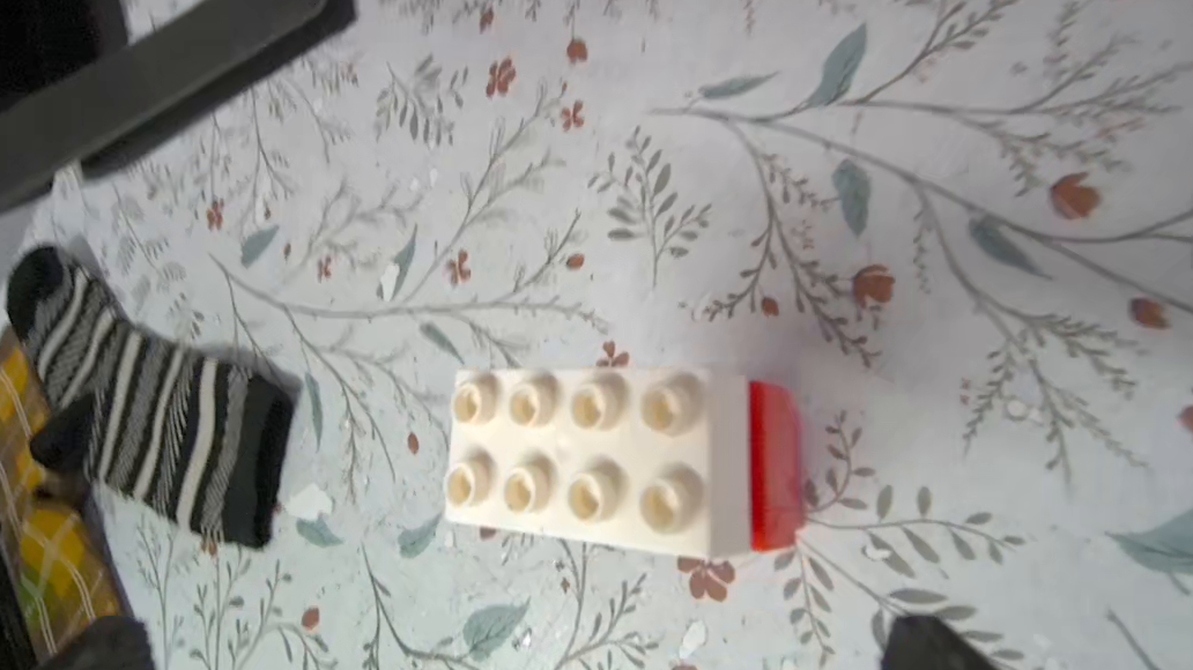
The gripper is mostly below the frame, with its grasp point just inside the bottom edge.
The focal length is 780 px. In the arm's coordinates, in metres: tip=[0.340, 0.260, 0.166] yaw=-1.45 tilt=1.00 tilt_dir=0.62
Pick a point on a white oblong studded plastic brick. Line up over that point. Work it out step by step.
White oblong studded plastic brick: at (598, 489)
Going straight down, the gripper lands at: (856, 599)
Offset right in the picture ~ -0.017 m
Offset up in the picture ~ 0.022 m
Picture right, in the arm's axes = (cos(yaw), sin(yaw)) = (cos(-1.45), sin(-1.45)) = (0.121, -0.993)
Picture up, in the arm's axes = (-sin(yaw), cos(yaw)) = (0.993, 0.121)
Move = offset right * picture right + offset up * picture up = -0.017 * (0.121, -0.993) + 0.022 * (0.993, 0.121) = (0.020, 0.020) m
Target = tip + move = (0.340, 0.260) + (0.020, 0.020) = (0.360, 0.280) m
Distance to move = sqrt(0.020**2 + 0.020**2) = 0.028 m
Lined up to begin with (within 0.02 m)? 0.028 >= 0.02, so no
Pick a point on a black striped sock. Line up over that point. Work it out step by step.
Black striped sock: at (167, 422)
Going straight down, the gripper lands at: (856, 599)
Offset right in the picture ~ -0.336 m
Offset up in the picture ~ 0.066 m
Picture right, in the arm's axes = (cos(yaw), sin(yaw)) = (cos(-1.45), sin(-1.45)) = (0.121, -0.993)
Picture up, in the arm's axes = (-sin(yaw), cos(yaw)) = (0.993, 0.121)
Move = offset right * picture right + offset up * picture up = -0.336 * (0.121, -0.993) + 0.066 * (0.993, 0.121) = (0.025, 0.342) m
Target = tip + move = (0.340, 0.260) + (0.025, 0.342) = (0.365, 0.602) m
Distance to move = sqrt(0.025**2 + 0.342**2) = 0.343 m
Lined up to begin with (within 0.02 m)? 0.343 >= 0.02, so no
